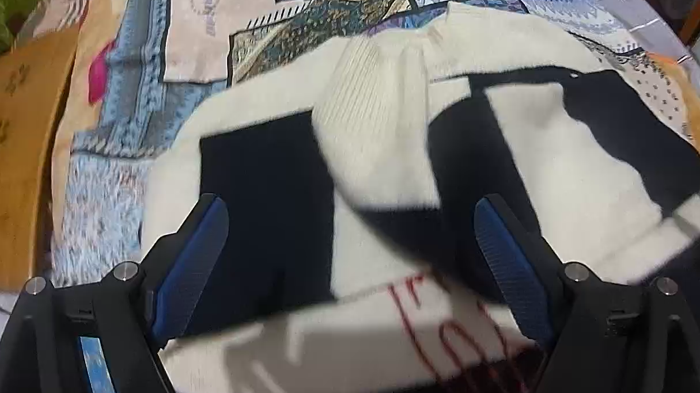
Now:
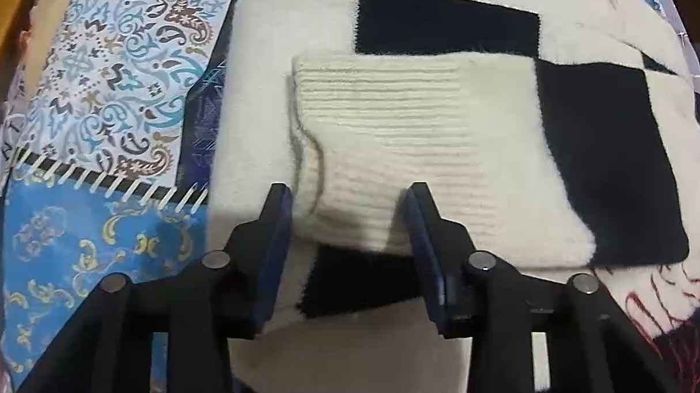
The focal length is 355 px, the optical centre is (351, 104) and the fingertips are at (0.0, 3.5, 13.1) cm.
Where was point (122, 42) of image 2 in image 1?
[99, 206]
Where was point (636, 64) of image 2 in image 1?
[458, 96]
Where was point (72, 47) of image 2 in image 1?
[73, 215]
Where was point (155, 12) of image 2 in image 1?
[113, 182]
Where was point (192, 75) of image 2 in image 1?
[140, 217]
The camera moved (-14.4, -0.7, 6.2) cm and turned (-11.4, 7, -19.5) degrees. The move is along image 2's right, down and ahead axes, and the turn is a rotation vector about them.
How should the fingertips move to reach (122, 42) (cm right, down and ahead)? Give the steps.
Match in image 1: (99, 206)
Lens distortion: too large to triangulate
Depth ≈ 17.4 cm
Right of the camera ≈ -13.4 cm
Down from the camera ≈ -3.7 cm
Offset = (right, down, depth) - fingertips = (-13.4, -3.7, 17.4) - (0.0, 3.5, 13.1) = (-13.4, -7.2, 4.3) cm
Would the fingertips close on that exact spot? no
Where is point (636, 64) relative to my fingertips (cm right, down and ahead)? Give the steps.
Match in image 1: (458, 96)
Lens distortion: too large to triangulate
Depth ≈ 18.4 cm
Right of the camera ≈ 19.6 cm
Down from the camera ≈ -2.8 cm
Offset = (right, down, depth) - fingertips = (19.6, -2.8, 18.4) - (0.0, 3.5, 13.1) = (19.6, -6.3, 5.3) cm
Would the fingertips close on that exact spot? no
